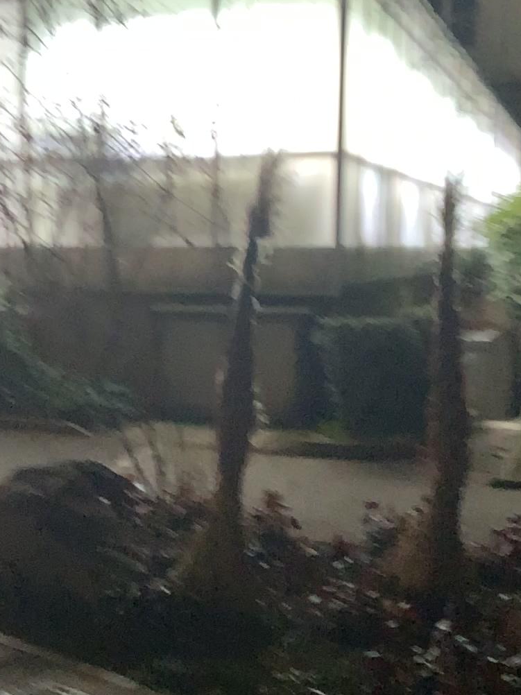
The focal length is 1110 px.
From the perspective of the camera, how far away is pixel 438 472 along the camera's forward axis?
173 inches

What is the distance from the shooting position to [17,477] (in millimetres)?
4566

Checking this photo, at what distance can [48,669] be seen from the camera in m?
3.73

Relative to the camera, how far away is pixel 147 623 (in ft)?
13.5

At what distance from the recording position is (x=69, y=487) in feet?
14.6

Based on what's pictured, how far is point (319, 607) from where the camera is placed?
13.8 ft

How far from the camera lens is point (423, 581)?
4335 mm
